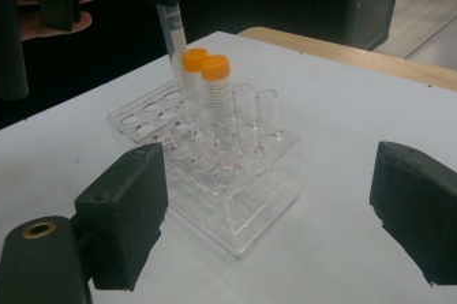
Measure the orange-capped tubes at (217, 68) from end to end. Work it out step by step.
Actual size ≈ 1.9 cm
Edges: (202, 68), (229, 68)
Size in pixels = 229 - 202 = 27 px
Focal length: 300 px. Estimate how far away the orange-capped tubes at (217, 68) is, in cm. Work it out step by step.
Depth = focal length * actual size / size in pixels = 300 * 1.9 / 27 = 21.1 cm
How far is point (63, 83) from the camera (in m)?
0.688
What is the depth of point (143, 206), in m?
0.082
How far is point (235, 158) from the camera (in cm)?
21.3
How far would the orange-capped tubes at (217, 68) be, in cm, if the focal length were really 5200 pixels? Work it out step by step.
Depth = focal length * actual size / size in pixels = 5200 * 1.9 / 27 = 365.9 cm
